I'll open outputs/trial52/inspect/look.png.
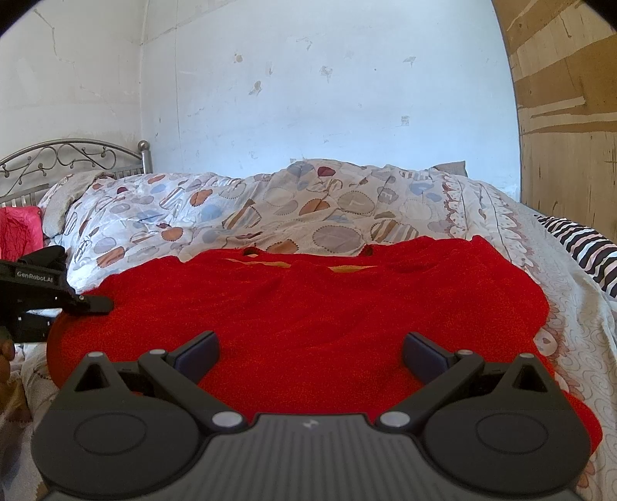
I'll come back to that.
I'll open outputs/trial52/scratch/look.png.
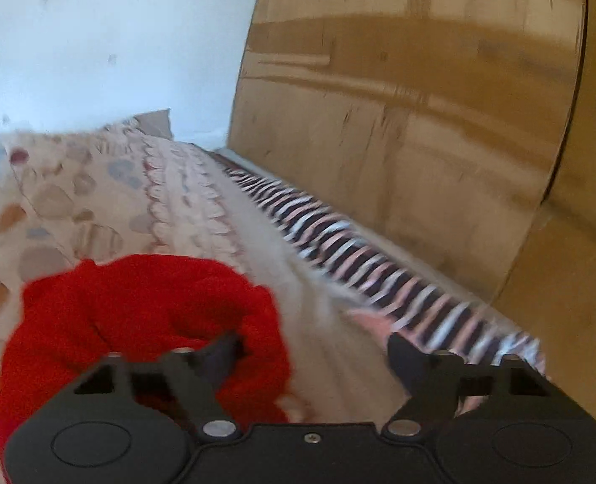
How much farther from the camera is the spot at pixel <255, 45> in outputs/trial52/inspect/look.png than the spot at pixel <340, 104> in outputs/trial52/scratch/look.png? 36.2 cm
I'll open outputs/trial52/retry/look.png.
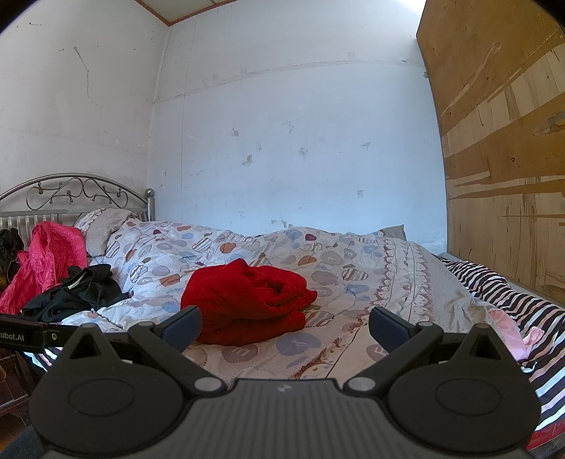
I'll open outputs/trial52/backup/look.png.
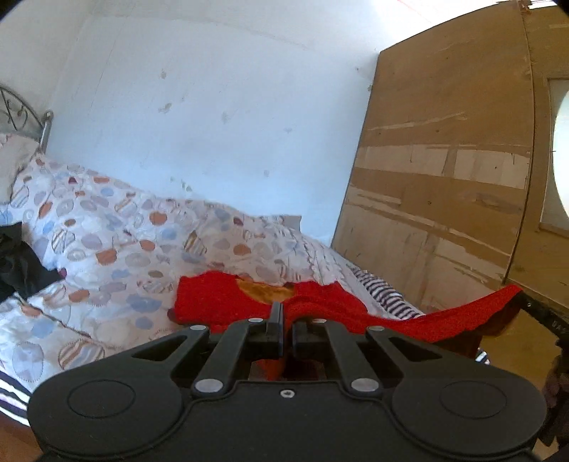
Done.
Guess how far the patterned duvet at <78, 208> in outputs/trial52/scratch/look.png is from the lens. approximately 40.5 cm
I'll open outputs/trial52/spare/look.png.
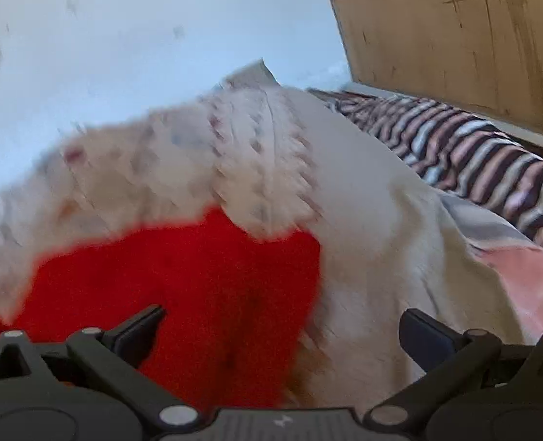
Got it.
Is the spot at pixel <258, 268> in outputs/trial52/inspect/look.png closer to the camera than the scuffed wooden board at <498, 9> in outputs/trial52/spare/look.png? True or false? true
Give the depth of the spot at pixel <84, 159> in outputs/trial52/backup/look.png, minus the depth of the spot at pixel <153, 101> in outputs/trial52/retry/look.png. -63.9 cm
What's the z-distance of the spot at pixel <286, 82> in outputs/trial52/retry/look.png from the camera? approximately 169.2 cm
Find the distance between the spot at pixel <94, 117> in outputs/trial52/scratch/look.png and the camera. approximately 104.3 cm
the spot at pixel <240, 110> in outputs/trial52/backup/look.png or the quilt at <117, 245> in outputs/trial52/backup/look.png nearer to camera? the quilt at <117, 245> in outputs/trial52/backup/look.png
